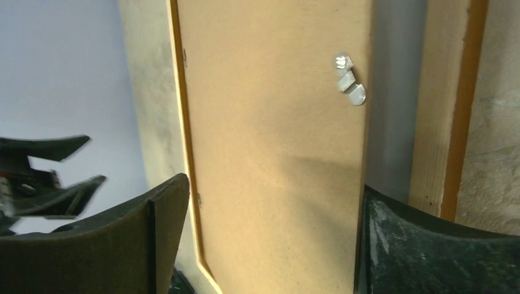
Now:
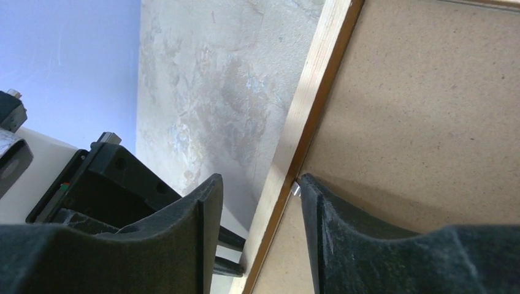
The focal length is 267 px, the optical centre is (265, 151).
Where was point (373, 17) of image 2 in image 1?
out of view
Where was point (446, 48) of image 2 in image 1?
out of view
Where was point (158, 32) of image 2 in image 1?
[137, 69]
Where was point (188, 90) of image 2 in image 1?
[154, 83]
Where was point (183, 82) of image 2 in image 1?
[151, 82]
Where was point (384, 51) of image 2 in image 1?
out of view
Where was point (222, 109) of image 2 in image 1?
[166, 73]
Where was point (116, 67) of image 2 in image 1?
[121, 111]
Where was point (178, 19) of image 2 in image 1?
[142, 51]
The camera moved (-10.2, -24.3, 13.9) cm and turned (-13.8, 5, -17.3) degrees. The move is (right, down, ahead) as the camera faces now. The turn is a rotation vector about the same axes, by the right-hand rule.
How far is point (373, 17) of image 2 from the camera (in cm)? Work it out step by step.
Match in image 1: out of view, so can't triangulate
Depth by eye ≈ 11.8 cm
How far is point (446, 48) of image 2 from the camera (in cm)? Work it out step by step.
Match in image 1: out of view, so can't triangulate
Depth by eye ≈ 9.9 cm
